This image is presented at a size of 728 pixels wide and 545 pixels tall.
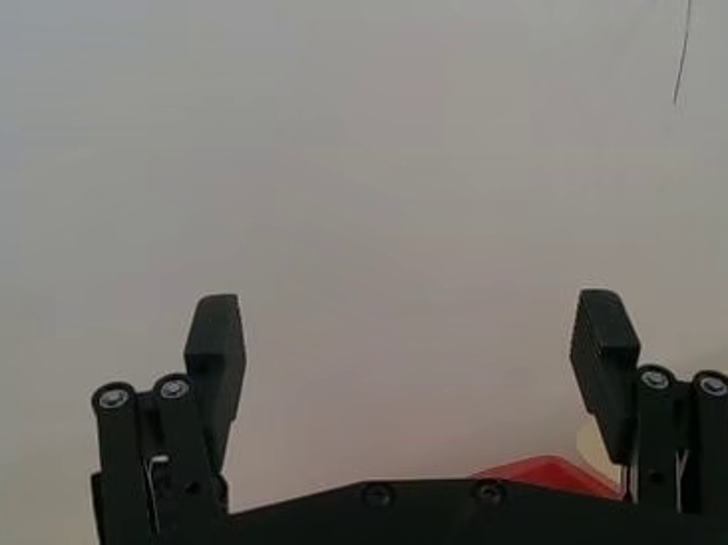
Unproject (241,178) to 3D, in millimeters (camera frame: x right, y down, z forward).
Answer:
(-74, -58, 482)

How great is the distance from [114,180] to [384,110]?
0.590 feet

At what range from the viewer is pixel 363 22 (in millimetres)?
500

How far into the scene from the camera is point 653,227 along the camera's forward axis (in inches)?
26.39

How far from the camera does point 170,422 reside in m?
0.154

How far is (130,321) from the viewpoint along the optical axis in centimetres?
46.5

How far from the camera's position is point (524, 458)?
637 millimetres

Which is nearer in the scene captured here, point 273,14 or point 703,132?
point 273,14

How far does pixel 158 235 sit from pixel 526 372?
313mm

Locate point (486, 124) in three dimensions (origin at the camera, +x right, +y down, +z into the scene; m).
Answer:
(0.089, -0.107, 0.560)

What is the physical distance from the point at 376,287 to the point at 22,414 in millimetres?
230

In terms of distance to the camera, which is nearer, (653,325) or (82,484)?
(82,484)

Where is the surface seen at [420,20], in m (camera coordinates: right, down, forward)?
(0.038, -0.169, 0.520)

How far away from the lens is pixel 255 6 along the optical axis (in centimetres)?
46.5

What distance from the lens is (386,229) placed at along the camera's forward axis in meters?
0.529

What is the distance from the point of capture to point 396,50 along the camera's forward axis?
0.516 metres

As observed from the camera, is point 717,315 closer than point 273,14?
No

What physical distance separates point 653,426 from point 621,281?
1.776 ft

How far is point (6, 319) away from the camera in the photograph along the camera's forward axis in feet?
1.425

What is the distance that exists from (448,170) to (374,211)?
0.067 metres

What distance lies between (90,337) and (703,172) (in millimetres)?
531
